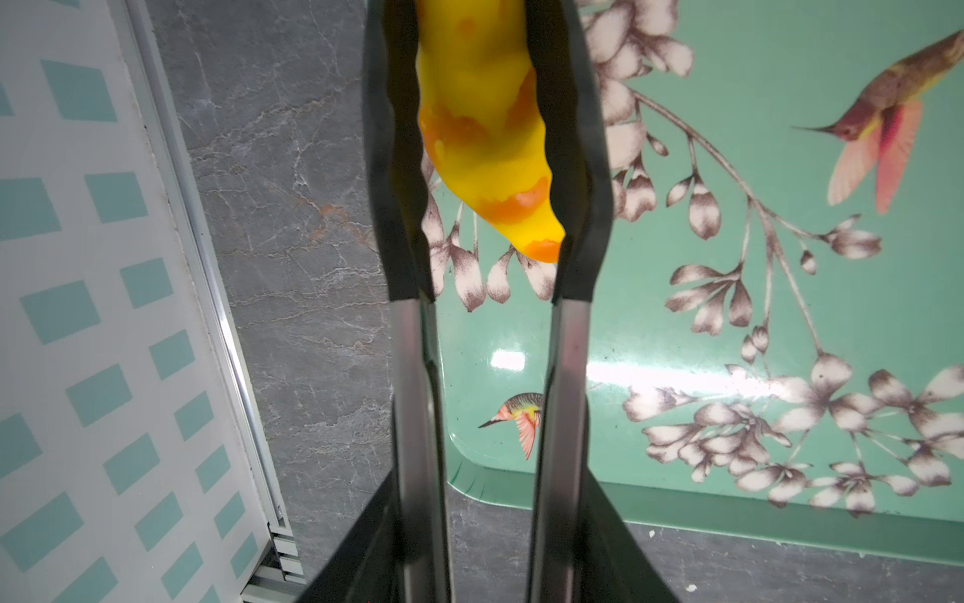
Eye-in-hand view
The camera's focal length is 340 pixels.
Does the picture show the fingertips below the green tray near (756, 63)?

Yes

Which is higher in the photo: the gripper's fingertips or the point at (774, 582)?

The gripper's fingertips

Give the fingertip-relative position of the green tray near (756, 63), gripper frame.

Right by 4.3 in / up by 4.1 in / forward by 3.8 in

